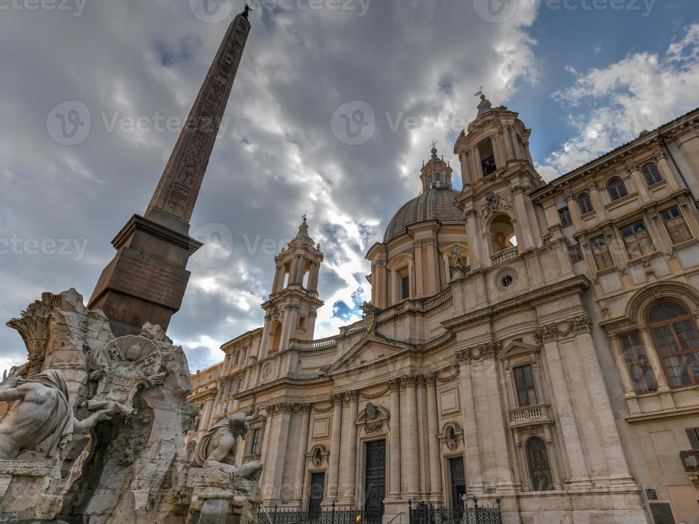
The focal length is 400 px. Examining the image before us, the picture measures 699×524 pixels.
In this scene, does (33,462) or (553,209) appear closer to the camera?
(33,462)

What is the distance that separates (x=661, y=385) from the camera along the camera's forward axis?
14.4 meters

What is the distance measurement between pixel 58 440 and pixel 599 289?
749 inches

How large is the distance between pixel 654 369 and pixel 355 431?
17.3 meters

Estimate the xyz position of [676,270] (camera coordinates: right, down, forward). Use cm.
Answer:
(1273, 35, 1555)

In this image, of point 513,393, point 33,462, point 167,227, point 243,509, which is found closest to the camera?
point 33,462

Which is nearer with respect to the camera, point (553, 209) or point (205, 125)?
point (205, 125)

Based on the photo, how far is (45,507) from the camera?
4897 millimetres

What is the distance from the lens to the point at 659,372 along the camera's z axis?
14.6 meters

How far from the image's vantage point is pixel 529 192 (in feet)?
72.7

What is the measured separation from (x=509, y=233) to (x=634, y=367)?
39.4 ft

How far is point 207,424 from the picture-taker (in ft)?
131

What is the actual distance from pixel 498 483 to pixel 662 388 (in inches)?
284

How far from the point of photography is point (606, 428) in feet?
48.3

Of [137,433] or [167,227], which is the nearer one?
[137,433]

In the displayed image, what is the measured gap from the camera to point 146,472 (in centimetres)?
656

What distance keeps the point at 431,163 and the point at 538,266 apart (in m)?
27.9

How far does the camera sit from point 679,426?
1360 centimetres

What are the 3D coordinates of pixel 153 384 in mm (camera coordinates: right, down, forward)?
(-3488, 2173, 7081)

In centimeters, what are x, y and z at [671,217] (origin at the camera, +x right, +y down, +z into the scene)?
(1339, -185, 1659)

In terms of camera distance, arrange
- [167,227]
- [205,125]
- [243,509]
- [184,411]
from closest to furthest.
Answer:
[243,509] → [184,411] → [167,227] → [205,125]

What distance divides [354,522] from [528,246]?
54.1 feet

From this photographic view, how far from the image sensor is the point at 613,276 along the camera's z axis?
1717 centimetres
